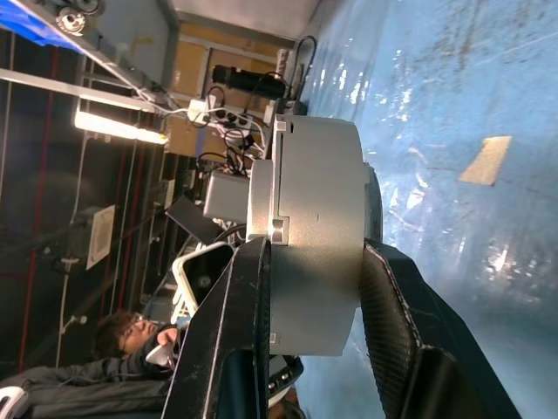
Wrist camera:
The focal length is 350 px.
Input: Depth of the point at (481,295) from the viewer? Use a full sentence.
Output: The point at (481,295) appears at a camera distance of 145 millimeters.
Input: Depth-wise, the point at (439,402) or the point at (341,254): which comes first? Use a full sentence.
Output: Looking at the point at (439,402) and the point at (341,254), the camera sits closer to the point at (439,402).
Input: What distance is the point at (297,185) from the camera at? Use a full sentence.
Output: The point at (297,185) appears at a camera distance of 99 millimeters.
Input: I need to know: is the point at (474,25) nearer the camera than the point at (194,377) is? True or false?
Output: False.
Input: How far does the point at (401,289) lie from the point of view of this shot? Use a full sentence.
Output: From where the picture was taken, the point at (401,289) is about 71 millimeters away.
